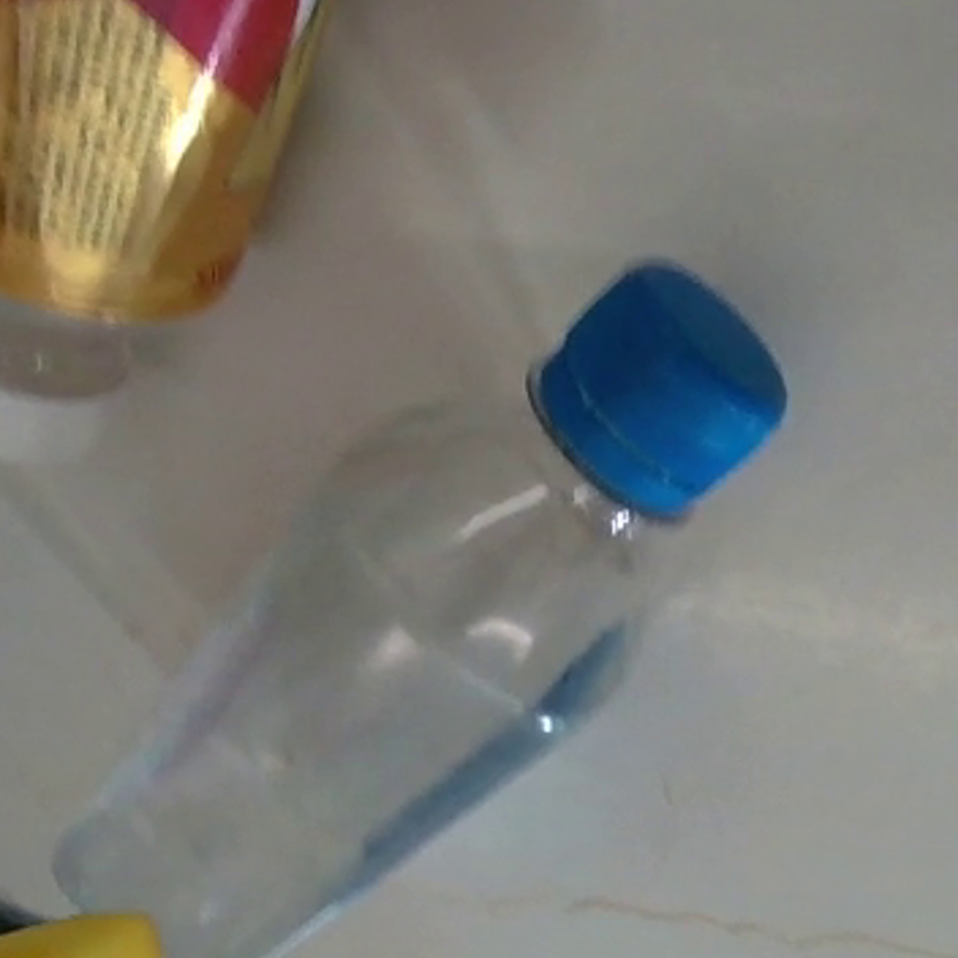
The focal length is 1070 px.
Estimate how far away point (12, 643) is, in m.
0.265
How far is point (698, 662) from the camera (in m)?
0.194
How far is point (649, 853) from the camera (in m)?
0.215
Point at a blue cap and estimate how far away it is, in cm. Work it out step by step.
Location: (659, 395)
Edges: (581, 470), (735, 316)
Size in pixels = sqrt((735 - 581)^2 + (470 - 316)^2) = 218 px
True size ≈ 3.0 cm
Depth = focal length * true size / size in pixels = 1070 * 3.0 / 218 = 14.7 cm
